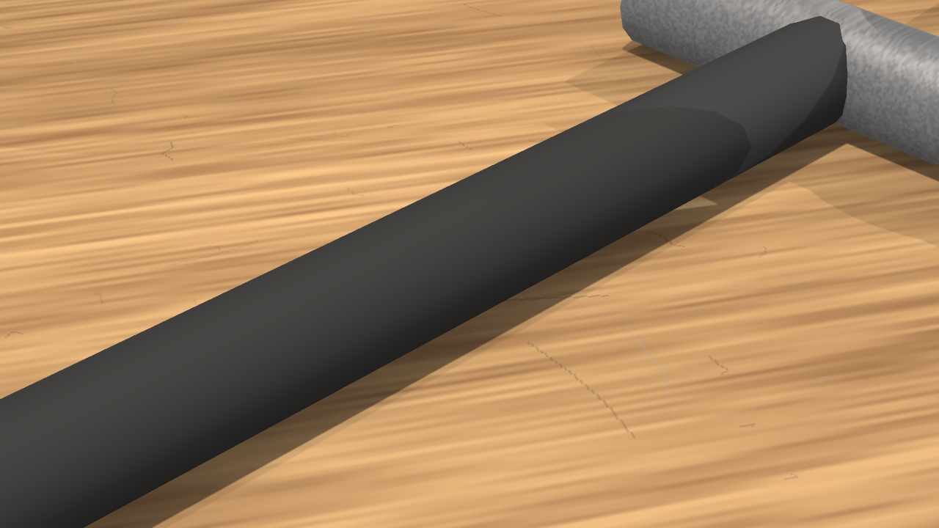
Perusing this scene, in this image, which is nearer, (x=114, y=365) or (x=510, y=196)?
(x=114, y=365)

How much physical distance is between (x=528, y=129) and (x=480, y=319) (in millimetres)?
81

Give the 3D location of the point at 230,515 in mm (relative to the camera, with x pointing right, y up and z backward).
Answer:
(-40, -43, -325)

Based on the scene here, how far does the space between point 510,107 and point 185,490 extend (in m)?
0.156

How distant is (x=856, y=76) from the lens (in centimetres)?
42.9

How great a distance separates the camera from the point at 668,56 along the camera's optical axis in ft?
1.572

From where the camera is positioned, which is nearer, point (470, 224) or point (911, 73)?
point (470, 224)

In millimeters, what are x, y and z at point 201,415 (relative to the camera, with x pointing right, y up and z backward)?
(-45, -25, -321)

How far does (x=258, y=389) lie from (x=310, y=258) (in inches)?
1.20

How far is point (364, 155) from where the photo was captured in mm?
433

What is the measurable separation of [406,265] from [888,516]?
96 millimetres

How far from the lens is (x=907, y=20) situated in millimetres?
499

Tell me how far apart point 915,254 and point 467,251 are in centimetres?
10.2

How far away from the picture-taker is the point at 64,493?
0.999 feet

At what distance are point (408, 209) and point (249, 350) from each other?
2.03 inches

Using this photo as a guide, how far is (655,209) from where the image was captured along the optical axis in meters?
0.395

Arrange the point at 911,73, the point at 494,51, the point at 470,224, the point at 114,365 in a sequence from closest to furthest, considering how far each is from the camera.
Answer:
1. the point at 114,365
2. the point at 470,224
3. the point at 911,73
4. the point at 494,51

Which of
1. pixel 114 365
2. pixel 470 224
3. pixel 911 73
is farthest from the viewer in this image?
pixel 911 73

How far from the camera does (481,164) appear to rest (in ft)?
1.413

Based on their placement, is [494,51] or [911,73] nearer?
[911,73]

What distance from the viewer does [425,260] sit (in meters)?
0.353

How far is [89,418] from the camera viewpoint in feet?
1.014

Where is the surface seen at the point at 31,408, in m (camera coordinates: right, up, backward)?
(-0.070, -0.023, -0.308)
